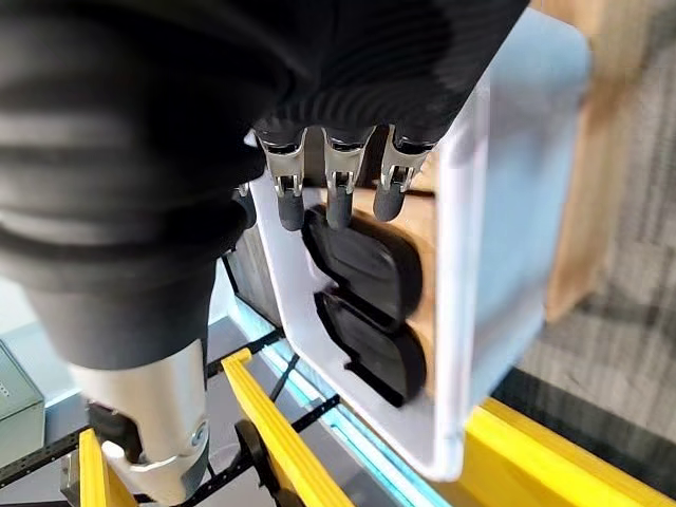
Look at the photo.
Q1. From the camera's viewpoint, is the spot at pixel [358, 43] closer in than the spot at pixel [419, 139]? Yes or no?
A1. yes

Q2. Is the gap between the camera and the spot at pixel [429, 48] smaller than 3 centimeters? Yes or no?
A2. no

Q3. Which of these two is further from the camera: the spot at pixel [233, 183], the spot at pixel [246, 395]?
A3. the spot at pixel [246, 395]

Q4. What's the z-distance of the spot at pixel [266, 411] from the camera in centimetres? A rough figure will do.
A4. 72 centimeters

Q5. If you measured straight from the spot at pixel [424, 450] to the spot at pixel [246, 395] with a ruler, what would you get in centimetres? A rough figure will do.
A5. 46 centimeters

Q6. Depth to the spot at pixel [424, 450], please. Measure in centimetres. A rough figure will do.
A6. 44 centimeters

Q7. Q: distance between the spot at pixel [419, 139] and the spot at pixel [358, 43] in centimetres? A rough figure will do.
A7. 6 centimeters

